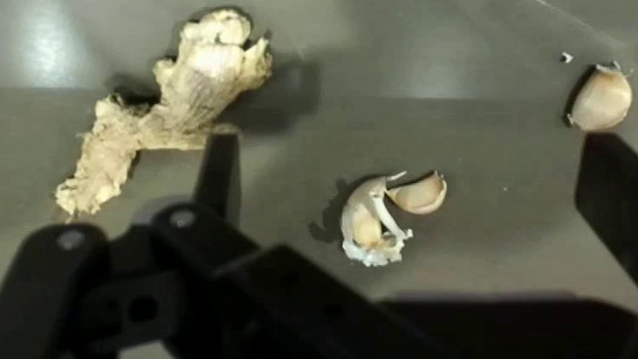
- Setting something down next to the tan clove at (603,98) but not between the ginger root and the tan clove at (603,98), which side of the tan clove at (603,98) should it go, right or left?
- right
- Suppose someone exchanges the positions of the tan clove at (603,98) and the small clove at (419,193); where would the small clove at (419,193) sit relative to the tan clove at (603,98) in the photo, right or left?
- right
- Pushing the small clove at (419,193) rightward: does that bring it nearer the image centre?
- no
- To move the ginger root away from the middle of the image, do I slide it right or left?
- left
